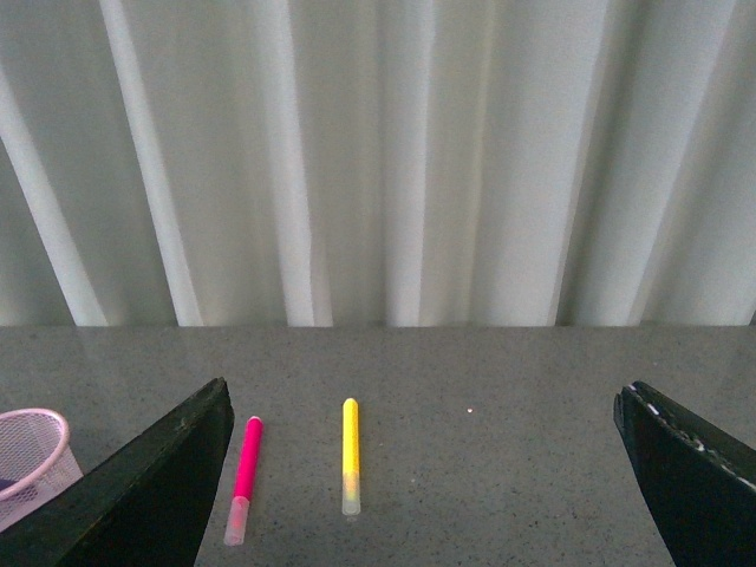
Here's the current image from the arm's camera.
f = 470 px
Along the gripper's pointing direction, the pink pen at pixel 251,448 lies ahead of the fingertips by 9.2in.
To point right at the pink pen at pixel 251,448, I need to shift 5.1in to the left and 11.1in down.
